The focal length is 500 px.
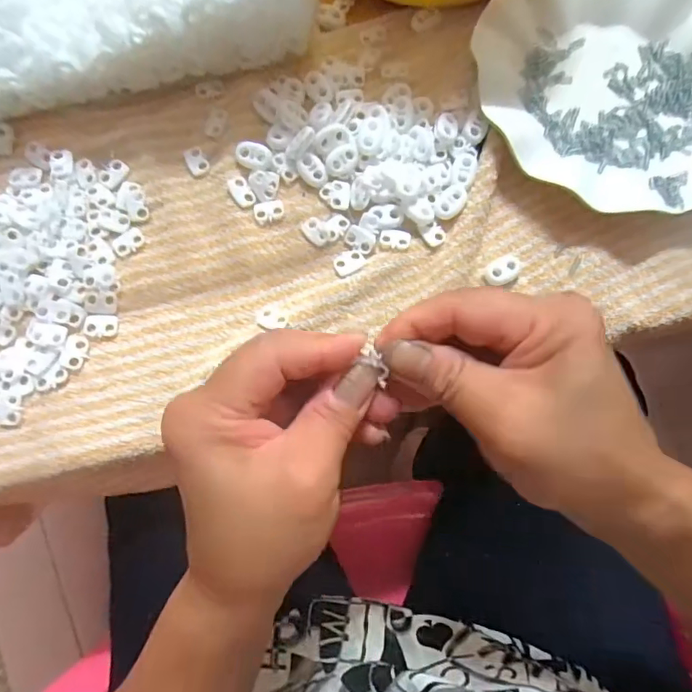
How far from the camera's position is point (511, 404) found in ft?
0.570

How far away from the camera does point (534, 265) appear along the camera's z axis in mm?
309

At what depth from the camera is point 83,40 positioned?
28.8cm

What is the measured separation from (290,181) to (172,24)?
0.101 meters

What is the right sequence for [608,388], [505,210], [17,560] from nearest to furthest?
1. [608,388]
2. [505,210]
3. [17,560]

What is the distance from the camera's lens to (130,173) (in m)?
0.313

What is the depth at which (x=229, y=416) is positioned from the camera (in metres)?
0.179

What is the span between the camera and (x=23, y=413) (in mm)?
281

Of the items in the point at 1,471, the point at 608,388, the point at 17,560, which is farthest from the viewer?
the point at 17,560

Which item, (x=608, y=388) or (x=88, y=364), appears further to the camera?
(x=88, y=364)

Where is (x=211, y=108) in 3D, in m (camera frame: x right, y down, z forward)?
(-0.085, -0.150, 0.318)

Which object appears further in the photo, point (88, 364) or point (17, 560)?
point (17, 560)

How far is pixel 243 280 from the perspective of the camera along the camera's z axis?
30.0 centimetres

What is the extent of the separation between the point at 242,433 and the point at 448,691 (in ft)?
0.469

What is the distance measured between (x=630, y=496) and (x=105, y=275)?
0.934ft

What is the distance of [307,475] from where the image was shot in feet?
0.571

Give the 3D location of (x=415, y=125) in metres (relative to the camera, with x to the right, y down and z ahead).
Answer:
(0.043, -0.138, 0.315)

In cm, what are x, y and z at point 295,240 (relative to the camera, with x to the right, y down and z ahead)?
(-3.1, -6.4, 30.9)

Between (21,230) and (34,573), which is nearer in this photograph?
(21,230)

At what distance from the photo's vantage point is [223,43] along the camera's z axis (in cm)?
29.3

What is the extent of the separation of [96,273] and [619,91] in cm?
35.2

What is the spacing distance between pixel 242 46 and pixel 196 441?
0.799 feet

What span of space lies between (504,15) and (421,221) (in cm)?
14.8
